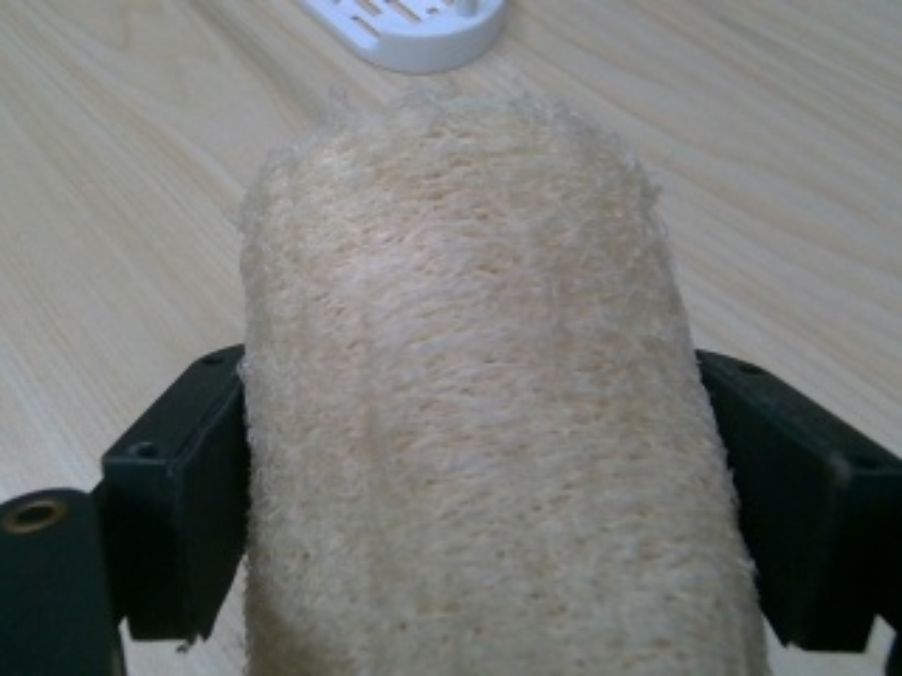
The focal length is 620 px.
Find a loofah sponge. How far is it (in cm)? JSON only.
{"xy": [477, 409], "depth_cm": 6.5}
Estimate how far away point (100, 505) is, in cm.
6.6
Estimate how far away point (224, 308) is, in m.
0.185
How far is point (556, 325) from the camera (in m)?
0.068
